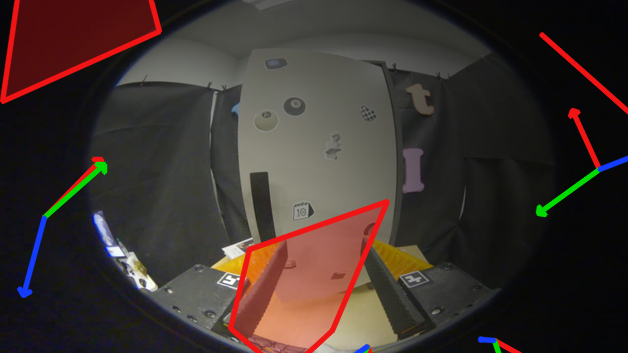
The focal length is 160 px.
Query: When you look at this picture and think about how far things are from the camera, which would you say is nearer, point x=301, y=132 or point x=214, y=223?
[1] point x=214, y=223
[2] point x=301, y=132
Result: 2
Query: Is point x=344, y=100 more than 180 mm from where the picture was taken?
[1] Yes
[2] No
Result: 1
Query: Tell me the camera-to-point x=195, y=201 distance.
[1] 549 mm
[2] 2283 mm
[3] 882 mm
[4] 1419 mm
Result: 3
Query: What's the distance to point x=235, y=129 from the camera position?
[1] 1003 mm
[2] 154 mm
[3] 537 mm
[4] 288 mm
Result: 1
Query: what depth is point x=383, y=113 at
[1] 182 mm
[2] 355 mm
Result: 2
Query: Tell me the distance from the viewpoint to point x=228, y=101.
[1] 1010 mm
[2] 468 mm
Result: 1
